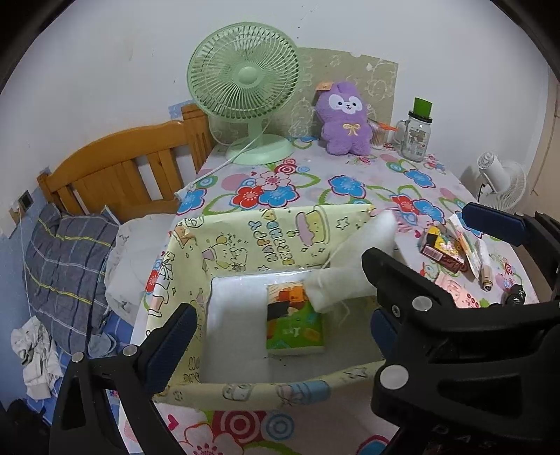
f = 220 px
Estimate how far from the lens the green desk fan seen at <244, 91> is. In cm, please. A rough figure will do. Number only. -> 31
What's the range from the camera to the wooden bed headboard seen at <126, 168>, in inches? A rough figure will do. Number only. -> 23
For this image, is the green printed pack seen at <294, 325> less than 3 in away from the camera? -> Nope
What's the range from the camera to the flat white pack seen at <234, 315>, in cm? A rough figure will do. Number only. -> 22
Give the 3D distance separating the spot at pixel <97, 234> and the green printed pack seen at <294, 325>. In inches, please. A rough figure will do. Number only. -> 31
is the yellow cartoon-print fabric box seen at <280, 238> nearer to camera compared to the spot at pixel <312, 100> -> Yep
